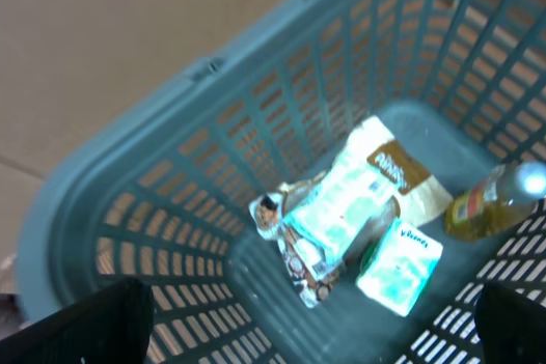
The side offset from the fingertips to the basket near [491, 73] works out to 19.6 centimetres to the right.
In the pointing direction, the distance still to close between the jaws and the pale green packet near [394, 276] is 16.1 centimetres.
To grasp the pale green packet near [394, 276], the jaws have to slide right.
Measured in the wrist cam image, the basket's vertical distance from the end effector's aim line is 1.6 centimetres up.
The remaining forward travel before the fingers are even with the basket is 29.8 centimetres.
